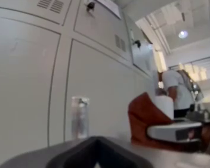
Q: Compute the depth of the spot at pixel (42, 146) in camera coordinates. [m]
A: 0.114
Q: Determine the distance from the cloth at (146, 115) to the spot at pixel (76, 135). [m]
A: 0.143
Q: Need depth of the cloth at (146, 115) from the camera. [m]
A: 0.147
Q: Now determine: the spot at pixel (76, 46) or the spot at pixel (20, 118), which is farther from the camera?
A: spot at pixel (76, 46)
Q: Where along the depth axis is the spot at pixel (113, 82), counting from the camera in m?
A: 0.282
